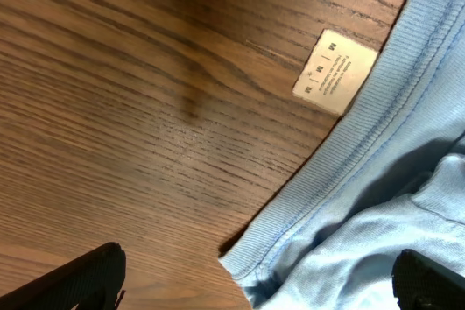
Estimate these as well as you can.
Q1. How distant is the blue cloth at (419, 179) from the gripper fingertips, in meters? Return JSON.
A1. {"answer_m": 0.087}

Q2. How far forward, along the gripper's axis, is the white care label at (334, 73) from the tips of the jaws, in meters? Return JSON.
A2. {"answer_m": 0.040}

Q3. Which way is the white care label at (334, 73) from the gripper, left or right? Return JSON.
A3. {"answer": "right"}

